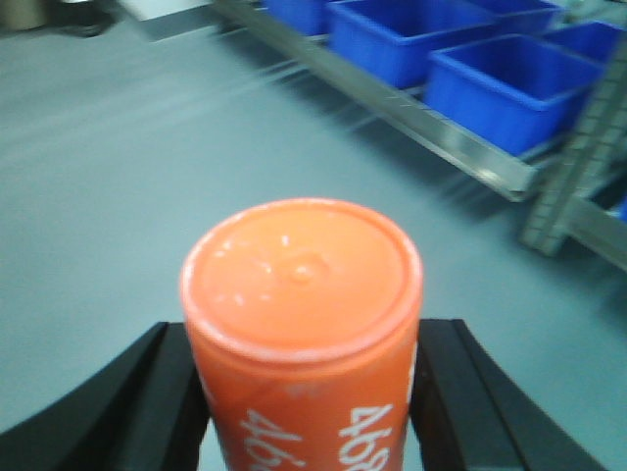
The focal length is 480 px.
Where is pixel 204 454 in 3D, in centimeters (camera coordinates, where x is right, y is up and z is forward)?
(-21.0, -51.4, 104.2)

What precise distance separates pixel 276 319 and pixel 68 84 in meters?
2.353

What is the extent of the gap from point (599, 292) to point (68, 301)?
5.021 ft

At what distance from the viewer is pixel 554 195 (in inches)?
53.84

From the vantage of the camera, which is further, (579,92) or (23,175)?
(23,175)

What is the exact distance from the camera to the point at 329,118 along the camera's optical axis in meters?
1.993

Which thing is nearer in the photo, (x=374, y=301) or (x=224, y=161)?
(x=374, y=301)

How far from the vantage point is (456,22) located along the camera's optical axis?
1.718m

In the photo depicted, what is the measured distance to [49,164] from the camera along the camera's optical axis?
1769 millimetres

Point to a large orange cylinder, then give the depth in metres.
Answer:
(303,325), 0.088 metres

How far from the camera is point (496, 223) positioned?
63.36 inches

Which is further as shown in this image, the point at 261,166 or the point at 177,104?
the point at 177,104

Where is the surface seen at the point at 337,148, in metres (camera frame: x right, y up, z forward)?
(0.135, 0.252, 1.859)

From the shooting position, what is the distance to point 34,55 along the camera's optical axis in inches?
90.41

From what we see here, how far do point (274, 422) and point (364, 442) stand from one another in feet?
0.065

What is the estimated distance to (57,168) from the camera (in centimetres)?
175.7

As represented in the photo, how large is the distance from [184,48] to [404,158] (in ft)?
4.086

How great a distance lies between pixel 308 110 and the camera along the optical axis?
79.96 inches
